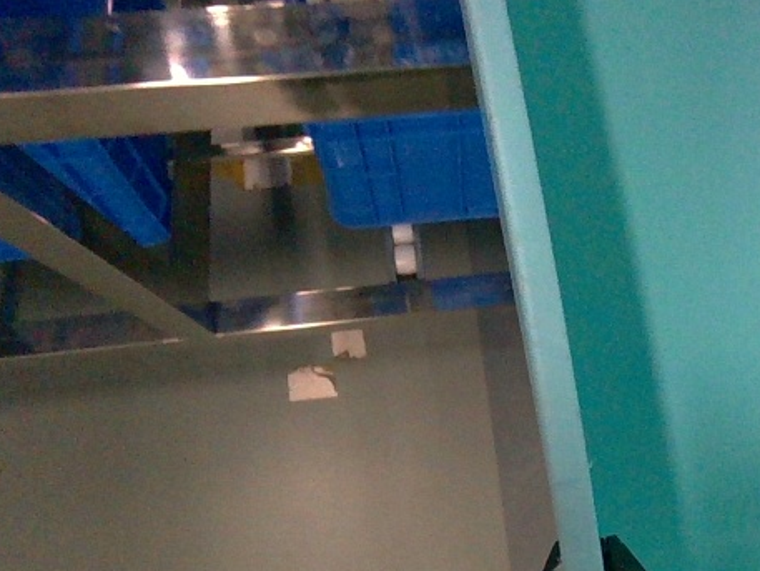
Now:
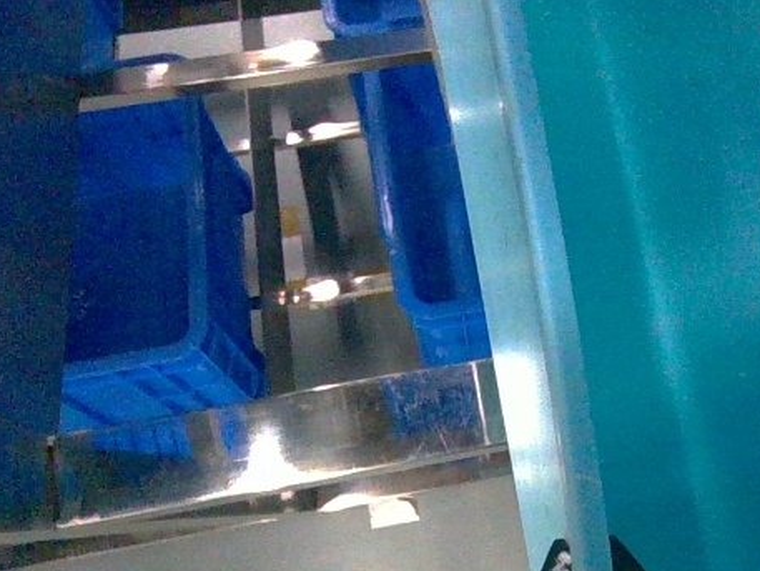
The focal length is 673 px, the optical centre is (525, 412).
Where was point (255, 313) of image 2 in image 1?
[172, 162]
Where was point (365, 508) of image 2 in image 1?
[282, 376]
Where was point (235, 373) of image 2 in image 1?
[138, 184]
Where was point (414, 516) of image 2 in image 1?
[334, 392]
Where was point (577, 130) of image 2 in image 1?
out of view
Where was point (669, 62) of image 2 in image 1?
out of view
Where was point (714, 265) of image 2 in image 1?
out of view
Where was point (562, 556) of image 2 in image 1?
on the gripper
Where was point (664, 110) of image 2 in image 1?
out of view
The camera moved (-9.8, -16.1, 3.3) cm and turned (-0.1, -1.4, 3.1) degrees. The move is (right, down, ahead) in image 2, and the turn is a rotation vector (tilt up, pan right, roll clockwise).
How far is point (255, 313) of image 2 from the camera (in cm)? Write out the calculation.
Same point in image 1: (172, 162)
Lens distortion: small
Without the rotation = (172, 162) rotated by (0.1, 1.4, -3.1) degrees = (180, 183)
Parallax in y = 183 - 313 = -130 px
Pixels from centre = 183 - 412 = -229 px
Depth = (focal length · move down - pixels from centre · move ahead) / parallax = (673 · (-16.1) - (-229) · 3.3) / (-130) = (-10835.3 - (-755.7)) / (-130) = -10079.6 / (-130) = 77.5 cm
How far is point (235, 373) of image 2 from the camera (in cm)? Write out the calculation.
Same point in image 1: (138, 184)
Lens distortion: small
Without the rotation = (138, 184) rotated by (0.1, 1.4, -3.1) degrees = (148, 206)
Parallax in y = 206 - 373 = -167 px
Pixels from centre = 206 - 412 = -206 px
Depth = (focal length · move down - pixels from centre · move ahead) / parallax = (673 · (-16.1) - (-206) · 3.3) / (-167) = (-10835.3 - (-679.8)) / (-167) = -10155.5 / (-167) = 60.8 cm
